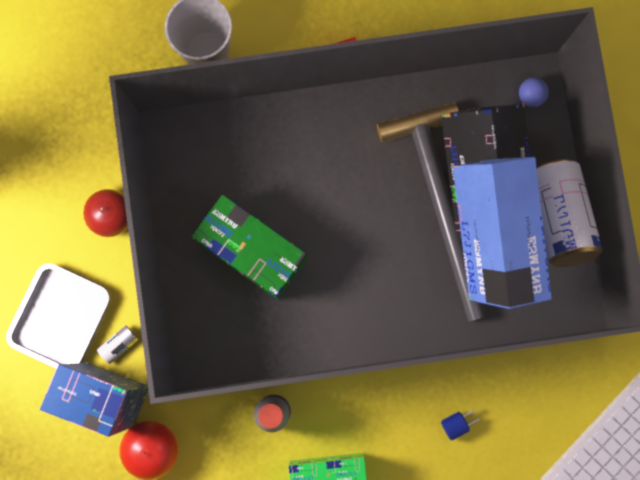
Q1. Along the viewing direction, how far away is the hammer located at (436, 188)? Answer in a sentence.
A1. Relative to the camera, the hammer located at (436, 188) sits at a depth of 4.5 feet.

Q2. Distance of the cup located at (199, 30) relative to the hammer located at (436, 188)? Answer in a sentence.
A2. The vector from the hammer located at (436, 188) to the cup located at (199, 30) has a length of 1.3 feet.

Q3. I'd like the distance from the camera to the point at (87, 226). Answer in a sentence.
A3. The distance from the camera to the point at (87, 226) is 4.5 feet.

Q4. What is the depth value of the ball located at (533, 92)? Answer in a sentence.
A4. The ball located at (533, 92) sits 4.5 feet from the camera.

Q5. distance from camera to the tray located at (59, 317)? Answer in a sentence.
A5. The tray located at (59, 317) lies at roughly 4.5 feet from the camera.

